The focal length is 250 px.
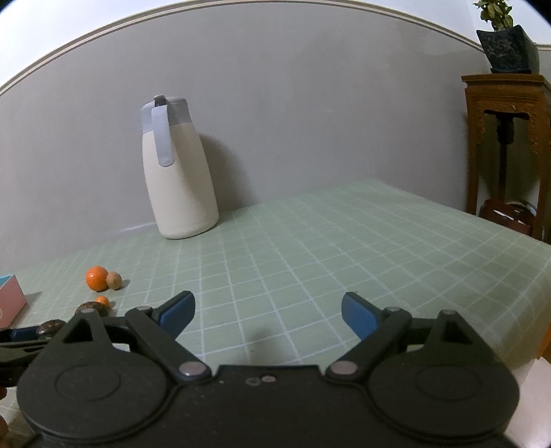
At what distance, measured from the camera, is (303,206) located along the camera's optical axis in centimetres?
54.8

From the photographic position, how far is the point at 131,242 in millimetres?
514

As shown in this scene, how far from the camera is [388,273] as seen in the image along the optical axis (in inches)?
10.49

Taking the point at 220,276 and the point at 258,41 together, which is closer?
the point at 220,276

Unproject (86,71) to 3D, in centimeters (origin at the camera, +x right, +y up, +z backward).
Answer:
(-45.9, 40.5, -41.9)

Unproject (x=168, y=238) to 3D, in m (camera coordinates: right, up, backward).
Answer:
(-0.201, -0.010, -0.483)

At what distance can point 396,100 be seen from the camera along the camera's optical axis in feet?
2.025

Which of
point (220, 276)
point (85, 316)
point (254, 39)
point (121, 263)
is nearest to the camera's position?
point (85, 316)

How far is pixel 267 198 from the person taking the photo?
2.060ft

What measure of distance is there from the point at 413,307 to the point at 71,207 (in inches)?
28.86

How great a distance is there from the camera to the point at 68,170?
48.9cm

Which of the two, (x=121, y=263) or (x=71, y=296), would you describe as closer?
(x=71, y=296)

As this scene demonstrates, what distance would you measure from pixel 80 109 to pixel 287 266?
613 millimetres

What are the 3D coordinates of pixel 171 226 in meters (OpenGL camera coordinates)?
(-0.189, 0.013, -0.467)

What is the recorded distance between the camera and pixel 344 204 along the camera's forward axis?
1.726ft

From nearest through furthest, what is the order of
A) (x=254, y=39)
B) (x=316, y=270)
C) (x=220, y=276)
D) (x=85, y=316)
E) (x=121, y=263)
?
1. (x=85, y=316)
2. (x=316, y=270)
3. (x=220, y=276)
4. (x=121, y=263)
5. (x=254, y=39)

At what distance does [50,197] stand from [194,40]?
54.4 cm

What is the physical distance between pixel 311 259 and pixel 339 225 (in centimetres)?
12.2

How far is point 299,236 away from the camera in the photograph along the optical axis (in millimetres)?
404

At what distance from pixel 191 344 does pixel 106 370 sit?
18.3cm

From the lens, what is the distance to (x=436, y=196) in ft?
2.475

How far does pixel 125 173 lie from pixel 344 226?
0.499 m

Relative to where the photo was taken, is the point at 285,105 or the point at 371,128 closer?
the point at 285,105
